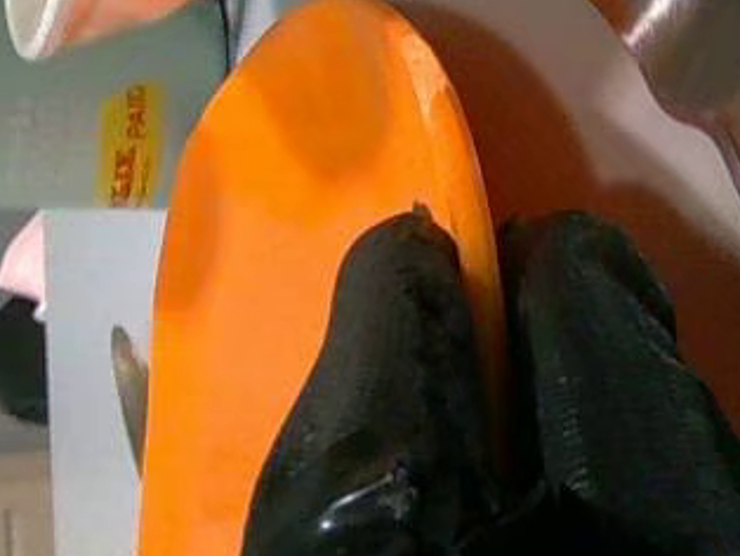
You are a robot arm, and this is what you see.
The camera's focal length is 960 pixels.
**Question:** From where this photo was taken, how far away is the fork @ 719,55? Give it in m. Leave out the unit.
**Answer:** 0.096

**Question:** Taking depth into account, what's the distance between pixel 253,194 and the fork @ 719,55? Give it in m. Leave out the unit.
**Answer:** 0.135

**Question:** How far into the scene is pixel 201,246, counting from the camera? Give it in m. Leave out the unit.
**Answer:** 0.246

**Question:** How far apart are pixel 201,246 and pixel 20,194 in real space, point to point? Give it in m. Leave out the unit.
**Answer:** 0.056

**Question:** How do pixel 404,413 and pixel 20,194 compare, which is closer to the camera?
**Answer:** pixel 404,413

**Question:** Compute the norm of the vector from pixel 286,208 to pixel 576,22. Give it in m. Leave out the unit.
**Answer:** 0.094

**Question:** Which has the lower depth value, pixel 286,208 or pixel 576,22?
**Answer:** pixel 576,22

